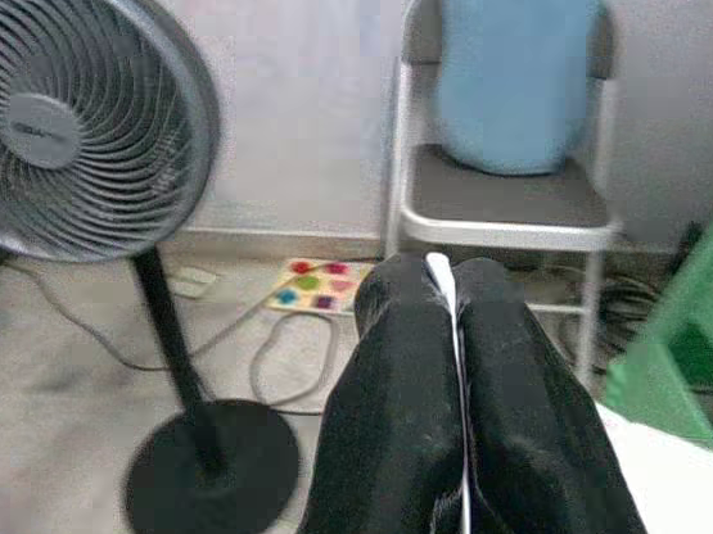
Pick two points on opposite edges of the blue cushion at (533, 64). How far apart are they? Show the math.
Physical size ≈ 25.9 cm
Opposite edges: (442, 61), (589, 66)
Size in pixels = √((589 − 442)² + (66 − 61)²) = 147 px
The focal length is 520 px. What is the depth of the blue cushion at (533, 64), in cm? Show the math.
Depth = focal length × physical size / size in pixels = 520 × 25.9 / 147 = 91.6 cm
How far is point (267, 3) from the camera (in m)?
1.021
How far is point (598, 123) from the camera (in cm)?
95.1
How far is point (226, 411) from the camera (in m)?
0.942
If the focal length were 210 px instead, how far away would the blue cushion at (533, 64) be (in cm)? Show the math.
Depth = focal length × physical size / size in pixels = 210 × 25.9 / 147 = 37.0 cm
